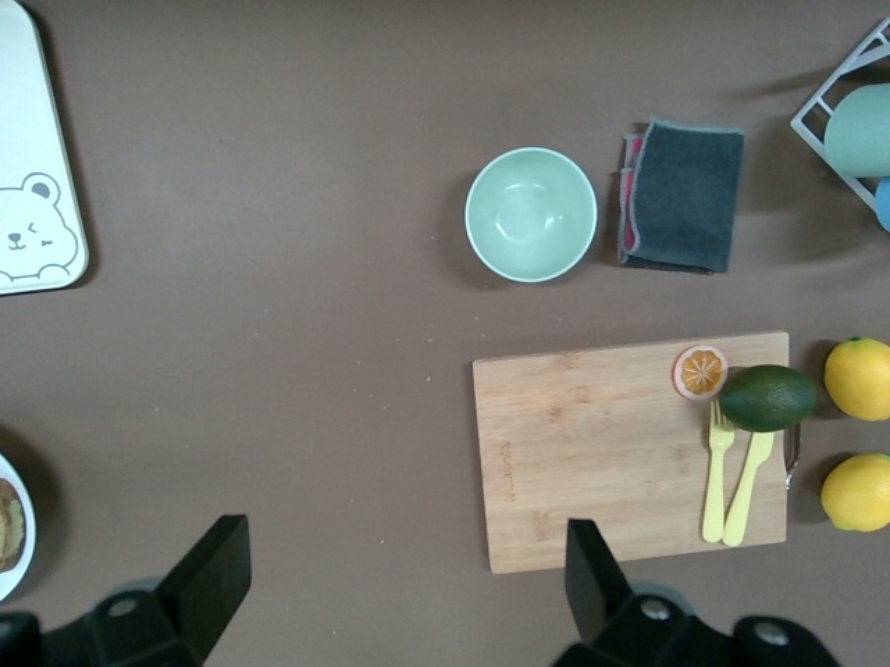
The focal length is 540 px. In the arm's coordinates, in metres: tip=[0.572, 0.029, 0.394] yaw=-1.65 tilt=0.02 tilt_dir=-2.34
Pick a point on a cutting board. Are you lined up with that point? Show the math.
Cutting board: at (588, 434)
Going straight down, the gripper lands at: (427, 344)
Offset right in the picture ≈ 0.166 m
Offset up in the picture ≈ -0.094 m
Picture right, in the arm's axes = (cos(yaw), sin(yaw)) = (cos(-1.65), sin(-1.65)) = (-0.079, -0.997)
Picture up, in the arm's axes = (-sin(yaw), cos(yaw)) = (0.997, -0.079)
Move = offset right · picture right + offset up · picture up = 0.166 · (-0.079, -0.997) + (-0.094) · (0.997, -0.079) = (-0.107, -0.158) m
New position = tip + move = (0.572, 0.029) + (-0.107, -0.158) = (0.465, -0.129) m
Length of the move = √((-0.107)² + (-0.158)²) = 0.191 m
Lined up (within 0.02 m)? 0.191 ≥ 0.02, so no
